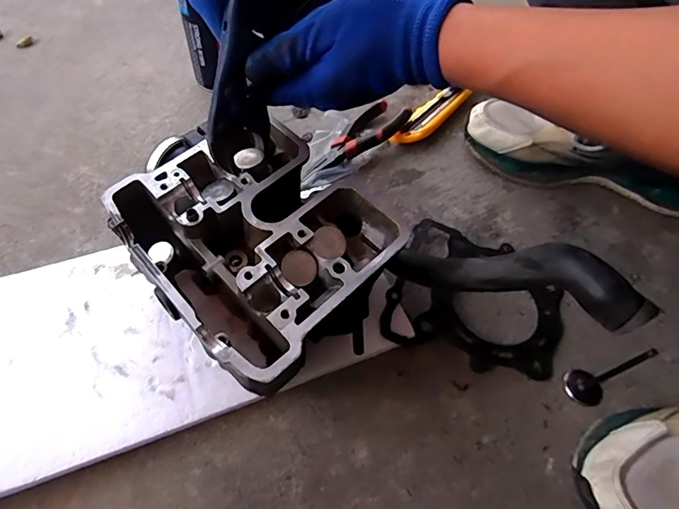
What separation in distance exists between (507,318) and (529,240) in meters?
0.091

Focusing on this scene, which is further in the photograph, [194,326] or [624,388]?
[624,388]

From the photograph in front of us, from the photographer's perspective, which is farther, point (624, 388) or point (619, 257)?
point (619, 257)

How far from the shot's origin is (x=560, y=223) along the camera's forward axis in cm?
47.6

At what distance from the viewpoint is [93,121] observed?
49.2 centimetres

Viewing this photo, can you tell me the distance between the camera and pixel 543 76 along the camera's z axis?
0.243 meters

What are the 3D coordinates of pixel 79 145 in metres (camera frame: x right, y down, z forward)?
(-0.291, -0.123, 0.471)

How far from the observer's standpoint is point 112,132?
1.593ft

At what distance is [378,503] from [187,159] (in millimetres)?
285

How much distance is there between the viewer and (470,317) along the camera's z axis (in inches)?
16.62

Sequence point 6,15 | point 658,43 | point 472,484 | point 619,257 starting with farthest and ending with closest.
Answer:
point 6,15 → point 619,257 → point 472,484 → point 658,43

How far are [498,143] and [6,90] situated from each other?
0.584 metres

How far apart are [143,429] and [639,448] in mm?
334

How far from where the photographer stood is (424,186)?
0.487 meters

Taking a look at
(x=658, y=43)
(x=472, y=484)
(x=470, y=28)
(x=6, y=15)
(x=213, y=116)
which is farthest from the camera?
(x=6, y=15)

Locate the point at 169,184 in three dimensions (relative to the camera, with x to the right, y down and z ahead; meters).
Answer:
(-0.126, -0.053, 0.321)

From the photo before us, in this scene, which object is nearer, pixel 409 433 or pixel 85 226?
pixel 409 433

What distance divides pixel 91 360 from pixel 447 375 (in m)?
0.284

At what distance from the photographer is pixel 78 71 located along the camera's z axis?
1.760 ft

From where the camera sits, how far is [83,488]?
31.8cm

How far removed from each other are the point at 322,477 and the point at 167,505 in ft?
0.360

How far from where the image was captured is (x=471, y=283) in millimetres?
334

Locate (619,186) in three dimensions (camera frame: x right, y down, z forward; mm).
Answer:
(280, -72, 492)
